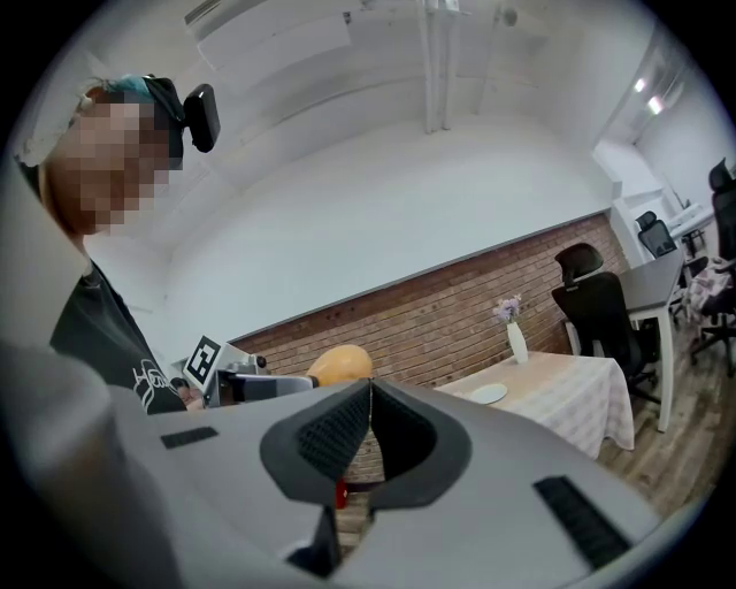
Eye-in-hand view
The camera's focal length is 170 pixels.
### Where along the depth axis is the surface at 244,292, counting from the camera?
From where the picture was taken, the surface at 244,292 is about 4.3 ft away.

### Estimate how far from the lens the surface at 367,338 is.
Along the camera's viewing axis, the surface at 367,338 is 3.8 ft out.

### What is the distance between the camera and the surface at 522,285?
The camera is separated from the surface at 522,285 by 3.4 ft.

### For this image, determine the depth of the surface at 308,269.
From the viewpoint of this photo, the surface at 308,269 is 4.0 ft away.

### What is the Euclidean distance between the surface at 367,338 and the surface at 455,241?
Between the surface at 367,338 and the surface at 455,241, the distance is 2.9 ft.

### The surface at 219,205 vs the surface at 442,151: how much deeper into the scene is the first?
The surface at 219,205 is farther from the camera than the surface at 442,151 by 1.2 ft.

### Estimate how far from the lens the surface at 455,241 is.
The surface at 455,241 lies at roughly 3.5 ft from the camera.

